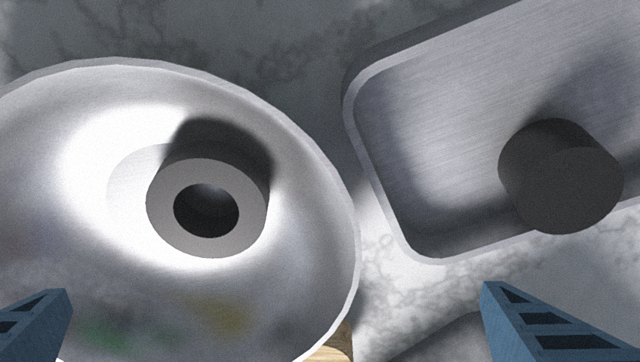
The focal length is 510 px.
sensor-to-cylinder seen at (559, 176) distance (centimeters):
22.7
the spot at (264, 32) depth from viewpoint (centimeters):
22.9
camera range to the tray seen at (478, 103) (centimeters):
24.2
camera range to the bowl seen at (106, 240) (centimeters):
28.1
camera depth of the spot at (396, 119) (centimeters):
24.7
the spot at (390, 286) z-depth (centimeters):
30.4
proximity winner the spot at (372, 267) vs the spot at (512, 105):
spot at (512, 105)
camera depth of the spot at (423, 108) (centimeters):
24.4
